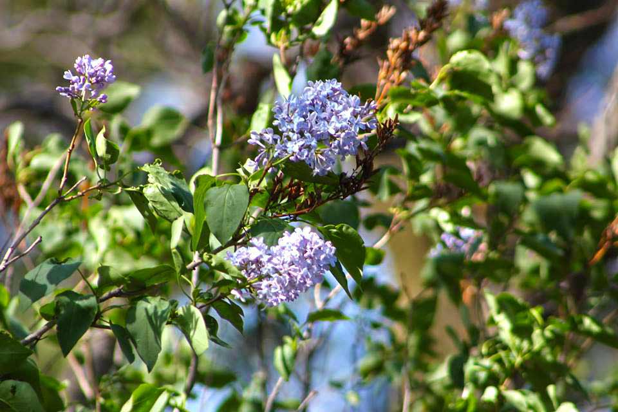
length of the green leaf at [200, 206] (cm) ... 6
